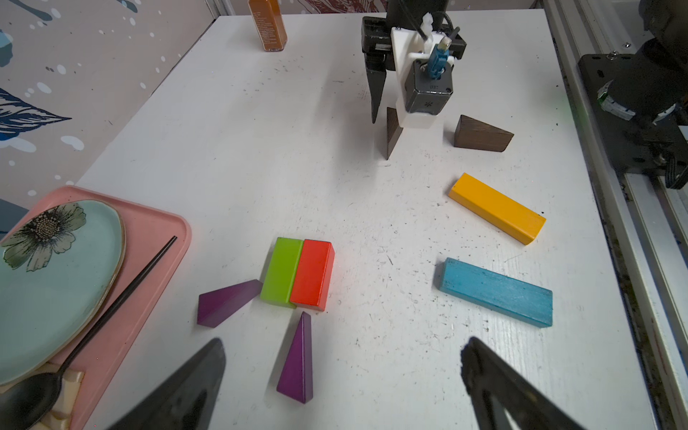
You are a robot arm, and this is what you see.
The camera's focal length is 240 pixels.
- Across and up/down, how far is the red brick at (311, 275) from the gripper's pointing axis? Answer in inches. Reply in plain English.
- The in-plane displacement from the gripper axis to the red brick at (311, 275) amounts to 1.2 inches left and 2.8 inches down.
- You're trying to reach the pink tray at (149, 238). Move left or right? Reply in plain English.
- Relative to the gripper, the pink tray at (149, 238) is on the left.
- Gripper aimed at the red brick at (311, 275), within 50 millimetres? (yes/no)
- no
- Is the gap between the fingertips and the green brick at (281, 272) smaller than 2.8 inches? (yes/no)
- no
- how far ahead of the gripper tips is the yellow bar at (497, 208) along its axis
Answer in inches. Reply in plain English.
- Looking down the gripper's axis, the fingertips are behind the yellow bar at (497, 208) by 6.6 inches.
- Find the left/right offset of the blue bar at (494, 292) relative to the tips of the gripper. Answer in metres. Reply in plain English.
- The lateral move that lines the hand up with the blue bar at (494, 292) is 0.138 metres right.
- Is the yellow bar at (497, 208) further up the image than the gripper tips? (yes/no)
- Yes.
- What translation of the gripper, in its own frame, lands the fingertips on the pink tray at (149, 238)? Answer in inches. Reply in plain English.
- The hand-frame displacement from the fingertips to the pink tray at (149, 238) is 9.7 inches left, 3.2 inches down and 7.8 inches forward.
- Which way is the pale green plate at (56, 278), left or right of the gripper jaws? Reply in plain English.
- To grasp the pale green plate at (56, 278), the jaws have to slide left.
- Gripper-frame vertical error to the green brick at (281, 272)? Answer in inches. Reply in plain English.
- In the gripper frame, the vertical correction needed to align with the green brick at (281, 272) is 2.8 inches down.
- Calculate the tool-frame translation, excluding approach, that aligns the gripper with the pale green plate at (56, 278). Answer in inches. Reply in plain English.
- The sideways and vertical offset from the gripper's axis to the pale green plate at (56, 278) is 13.5 inches left and 4.4 inches down.
